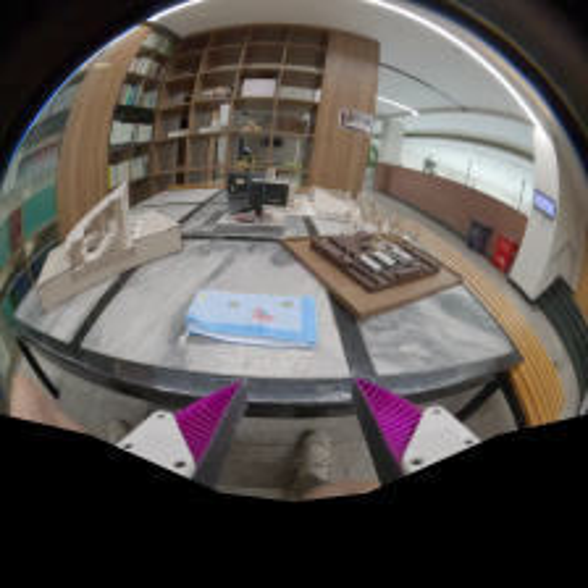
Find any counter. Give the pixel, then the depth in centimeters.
(132, 303), 44 centimetres

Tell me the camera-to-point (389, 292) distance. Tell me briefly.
Estimated at 59 centimetres.

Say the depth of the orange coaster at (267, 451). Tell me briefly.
The camera can't see the orange coaster from here.

